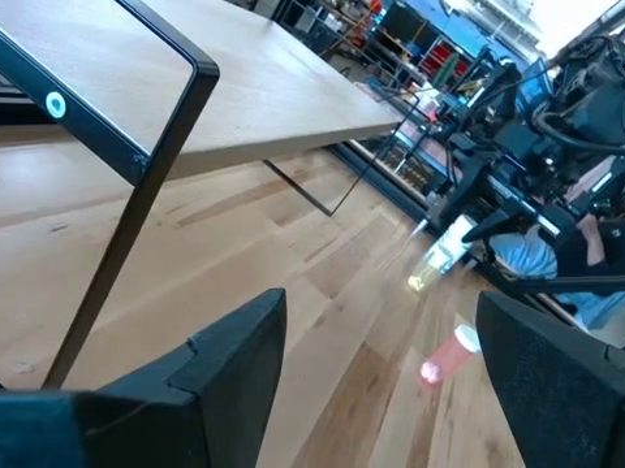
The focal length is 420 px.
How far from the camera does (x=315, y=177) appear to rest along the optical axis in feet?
2.020

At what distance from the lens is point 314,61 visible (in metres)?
0.437

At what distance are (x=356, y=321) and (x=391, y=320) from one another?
0.177 ft

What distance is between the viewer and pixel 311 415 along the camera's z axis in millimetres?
288

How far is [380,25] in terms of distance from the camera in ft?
9.663

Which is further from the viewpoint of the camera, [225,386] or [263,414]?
[263,414]

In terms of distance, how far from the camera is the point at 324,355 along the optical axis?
1.112 ft

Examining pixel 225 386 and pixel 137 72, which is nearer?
pixel 225 386

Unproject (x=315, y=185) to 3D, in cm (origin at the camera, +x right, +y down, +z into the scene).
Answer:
(0.6, -6.8, 59.4)

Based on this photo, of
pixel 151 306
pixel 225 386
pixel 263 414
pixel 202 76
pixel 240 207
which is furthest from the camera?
pixel 240 207

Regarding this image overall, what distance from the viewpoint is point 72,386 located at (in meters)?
0.222

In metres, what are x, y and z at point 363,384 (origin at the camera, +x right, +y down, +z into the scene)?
(0.042, 0.122, 0.337)

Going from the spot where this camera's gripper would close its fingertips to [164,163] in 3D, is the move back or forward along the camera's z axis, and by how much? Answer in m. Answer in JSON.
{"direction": "forward", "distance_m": 0.023}

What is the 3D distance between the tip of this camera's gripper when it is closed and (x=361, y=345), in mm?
279

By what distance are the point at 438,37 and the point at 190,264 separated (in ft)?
10.061

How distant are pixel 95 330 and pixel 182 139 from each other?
171 mm

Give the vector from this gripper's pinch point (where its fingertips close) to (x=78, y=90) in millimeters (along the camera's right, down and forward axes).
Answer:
(-92, -65, 29)

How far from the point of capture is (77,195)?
0.327 metres

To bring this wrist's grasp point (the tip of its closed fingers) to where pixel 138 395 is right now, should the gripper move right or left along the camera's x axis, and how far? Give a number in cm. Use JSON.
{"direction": "left", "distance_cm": 4.4}

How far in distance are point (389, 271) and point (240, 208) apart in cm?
20.2

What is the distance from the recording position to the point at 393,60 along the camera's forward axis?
9.721 feet

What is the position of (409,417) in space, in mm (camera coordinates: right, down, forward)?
(79, 150, 336)

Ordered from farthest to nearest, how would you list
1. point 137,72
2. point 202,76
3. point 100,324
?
point 100,324 > point 137,72 > point 202,76

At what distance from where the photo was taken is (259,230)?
424 mm

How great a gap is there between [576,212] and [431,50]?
2.783 m

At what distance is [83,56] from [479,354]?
472 mm

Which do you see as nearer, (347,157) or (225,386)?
(225,386)
